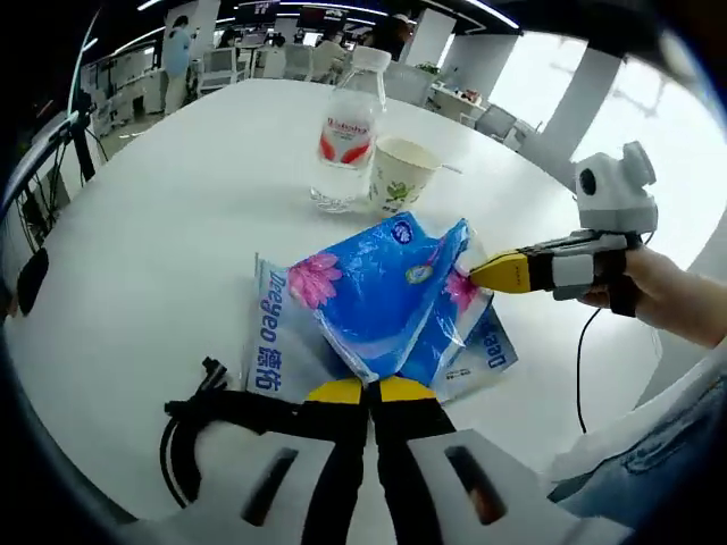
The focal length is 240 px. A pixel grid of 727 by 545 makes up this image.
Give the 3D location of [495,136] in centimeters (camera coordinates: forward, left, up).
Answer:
(220.8, -145.1, 155.8)

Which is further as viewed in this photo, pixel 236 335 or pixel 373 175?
pixel 373 175

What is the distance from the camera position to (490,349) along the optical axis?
0.183 m

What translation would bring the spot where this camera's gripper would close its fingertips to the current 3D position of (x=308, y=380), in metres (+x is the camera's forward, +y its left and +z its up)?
(0.012, 0.037, -0.019)

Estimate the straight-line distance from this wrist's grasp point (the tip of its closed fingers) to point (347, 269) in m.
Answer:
0.052

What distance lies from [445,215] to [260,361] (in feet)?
0.955

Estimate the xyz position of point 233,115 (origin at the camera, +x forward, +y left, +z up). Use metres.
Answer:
(0.382, 0.305, 0.343)

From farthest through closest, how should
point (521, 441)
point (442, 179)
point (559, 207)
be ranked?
1. point (559, 207)
2. point (442, 179)
3. point (521, 441)

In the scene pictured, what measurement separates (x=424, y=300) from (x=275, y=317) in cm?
9.7

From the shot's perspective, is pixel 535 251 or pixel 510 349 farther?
pixel 510 349

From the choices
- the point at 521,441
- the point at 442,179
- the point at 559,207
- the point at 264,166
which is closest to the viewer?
the point at 521,441

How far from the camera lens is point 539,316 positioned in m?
0.255

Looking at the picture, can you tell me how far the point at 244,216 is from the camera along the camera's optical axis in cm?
22.0

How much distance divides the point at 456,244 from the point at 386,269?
0.055 meters

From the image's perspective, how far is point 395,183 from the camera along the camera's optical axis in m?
0.232

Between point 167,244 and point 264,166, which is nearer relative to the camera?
point 167,244

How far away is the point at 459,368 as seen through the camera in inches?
6.77

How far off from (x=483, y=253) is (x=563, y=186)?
4.647ft

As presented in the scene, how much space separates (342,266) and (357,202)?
0.169 m

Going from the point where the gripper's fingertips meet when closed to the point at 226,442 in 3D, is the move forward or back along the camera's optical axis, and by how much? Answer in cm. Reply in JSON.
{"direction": "back", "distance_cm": 2.2}

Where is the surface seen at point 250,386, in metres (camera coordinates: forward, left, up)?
(0.117, 0.072, -0.069)

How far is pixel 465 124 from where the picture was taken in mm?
2495

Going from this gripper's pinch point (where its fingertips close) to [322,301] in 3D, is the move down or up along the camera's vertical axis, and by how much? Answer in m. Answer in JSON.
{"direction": "up", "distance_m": 0.035}

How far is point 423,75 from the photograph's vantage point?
1143mm

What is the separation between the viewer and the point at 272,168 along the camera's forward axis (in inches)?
11.11

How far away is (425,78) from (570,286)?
5.346 feet

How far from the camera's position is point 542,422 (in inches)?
6.42
